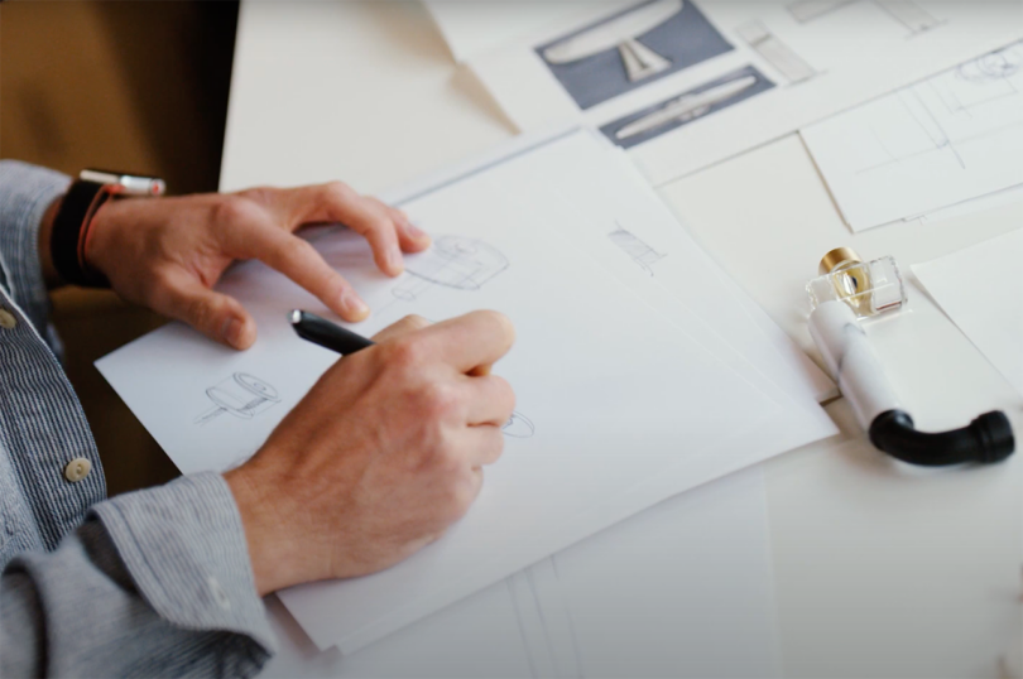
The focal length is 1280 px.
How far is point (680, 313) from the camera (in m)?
0.692
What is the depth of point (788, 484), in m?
0.614
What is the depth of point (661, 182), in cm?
78.5
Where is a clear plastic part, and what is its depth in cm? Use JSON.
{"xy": [861, 287], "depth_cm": 66.7}
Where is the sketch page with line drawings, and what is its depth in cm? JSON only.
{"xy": [552, 420], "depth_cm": 65.6}
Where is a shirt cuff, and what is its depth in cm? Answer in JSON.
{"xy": [190, 555], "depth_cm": 59.7}
